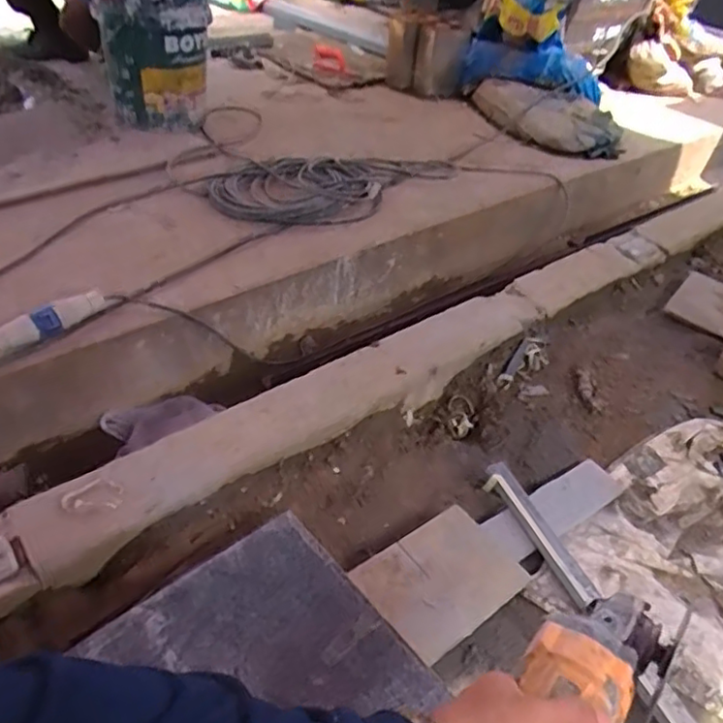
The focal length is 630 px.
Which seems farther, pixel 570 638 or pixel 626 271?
pixel 626 271

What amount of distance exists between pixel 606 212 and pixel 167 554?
5.756ft

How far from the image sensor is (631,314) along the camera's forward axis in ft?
4.264

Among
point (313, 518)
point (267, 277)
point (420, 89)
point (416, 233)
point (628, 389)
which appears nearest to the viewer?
point (313, 518)

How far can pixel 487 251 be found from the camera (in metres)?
1.687

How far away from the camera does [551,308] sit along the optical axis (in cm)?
126.3

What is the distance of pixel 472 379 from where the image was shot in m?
1.138

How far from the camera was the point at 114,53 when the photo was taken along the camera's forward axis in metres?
1.616

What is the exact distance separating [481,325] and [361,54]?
1.646 m

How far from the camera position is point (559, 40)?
2.030m

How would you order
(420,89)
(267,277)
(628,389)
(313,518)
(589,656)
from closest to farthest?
(589,656), (313,518), (628,389), (267,277), (420,89)

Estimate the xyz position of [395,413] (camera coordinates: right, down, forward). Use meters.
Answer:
(0.059, 0.089, 1.073)

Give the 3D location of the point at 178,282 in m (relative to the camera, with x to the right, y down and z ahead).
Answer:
(-0.355, -0.153, 1.218)

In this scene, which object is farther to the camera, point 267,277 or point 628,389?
point 267,277

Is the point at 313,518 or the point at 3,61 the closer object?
the point at 313,518

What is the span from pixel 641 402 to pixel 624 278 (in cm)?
41.8

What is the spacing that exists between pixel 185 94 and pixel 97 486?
1226mm

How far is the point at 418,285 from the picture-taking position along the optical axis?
5.253ft

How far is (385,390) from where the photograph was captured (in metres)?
1.017

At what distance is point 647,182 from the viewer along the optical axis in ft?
6.741

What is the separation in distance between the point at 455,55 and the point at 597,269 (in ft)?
3.850

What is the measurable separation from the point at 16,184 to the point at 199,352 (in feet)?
1.844

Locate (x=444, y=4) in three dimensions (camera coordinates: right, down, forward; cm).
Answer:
(33.3, -143.6, 252.3)
